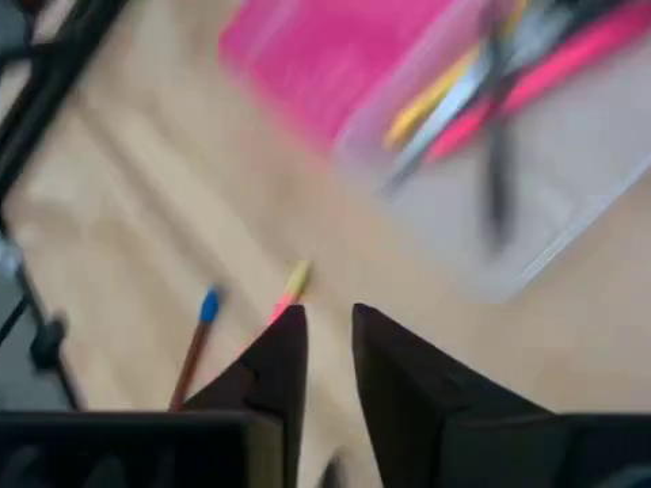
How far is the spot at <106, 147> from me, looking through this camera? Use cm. About 40.5 centimetres
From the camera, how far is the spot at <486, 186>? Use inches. About 9.9 inches
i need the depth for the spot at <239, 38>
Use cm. About 35.1 centimetres
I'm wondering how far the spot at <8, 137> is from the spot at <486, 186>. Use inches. About 19.7 inches
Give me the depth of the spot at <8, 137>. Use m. About 0.463 metres
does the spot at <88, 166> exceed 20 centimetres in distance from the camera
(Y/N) Y
